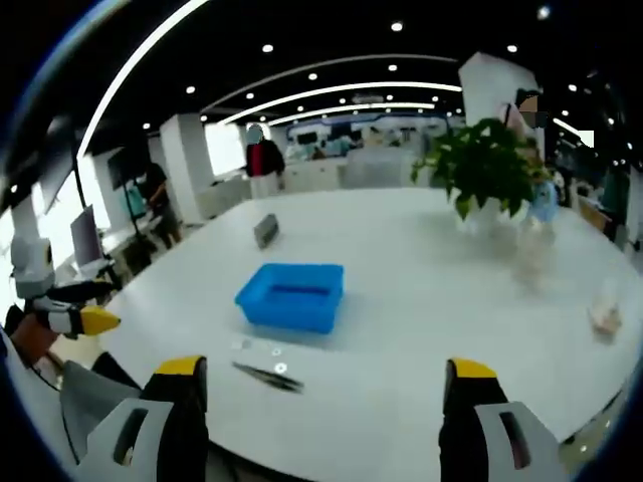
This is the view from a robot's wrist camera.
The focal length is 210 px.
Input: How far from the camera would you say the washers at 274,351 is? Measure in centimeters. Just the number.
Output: 29.5
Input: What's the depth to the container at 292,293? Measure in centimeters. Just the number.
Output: 41.1
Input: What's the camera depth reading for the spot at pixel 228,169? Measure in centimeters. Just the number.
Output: 497.1
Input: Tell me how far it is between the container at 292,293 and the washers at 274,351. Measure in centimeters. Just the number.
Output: 13.8
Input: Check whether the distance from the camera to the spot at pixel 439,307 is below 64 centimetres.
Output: Yes.
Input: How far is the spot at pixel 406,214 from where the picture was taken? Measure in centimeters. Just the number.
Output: 70.2
